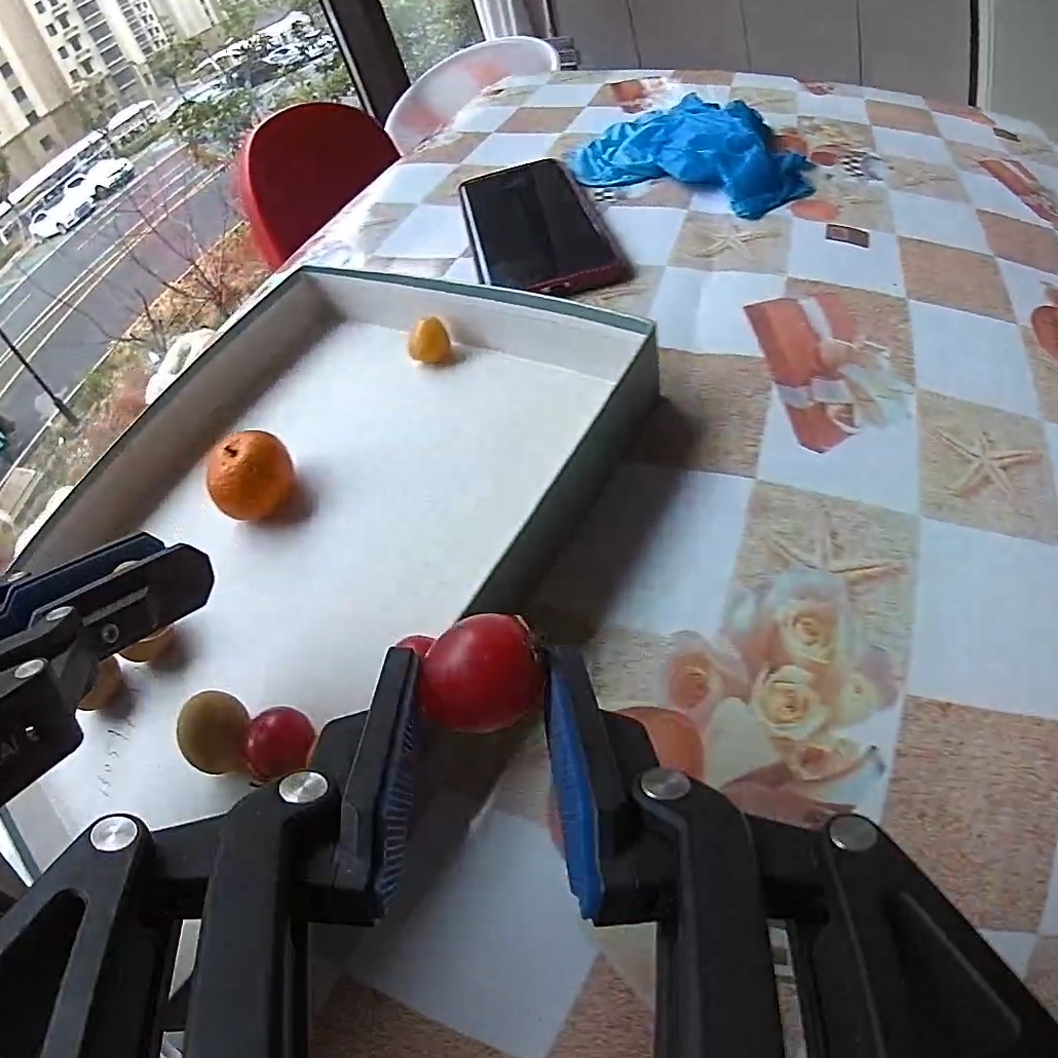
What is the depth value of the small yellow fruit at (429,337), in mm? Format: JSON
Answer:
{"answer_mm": 281}
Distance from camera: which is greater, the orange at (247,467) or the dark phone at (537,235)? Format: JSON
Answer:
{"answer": "dark phone"}
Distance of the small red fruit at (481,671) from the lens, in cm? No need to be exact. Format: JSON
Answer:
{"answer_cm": 11}
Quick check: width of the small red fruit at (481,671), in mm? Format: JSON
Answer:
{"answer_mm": 22}
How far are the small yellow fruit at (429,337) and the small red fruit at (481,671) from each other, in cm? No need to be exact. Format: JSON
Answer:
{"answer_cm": 20}
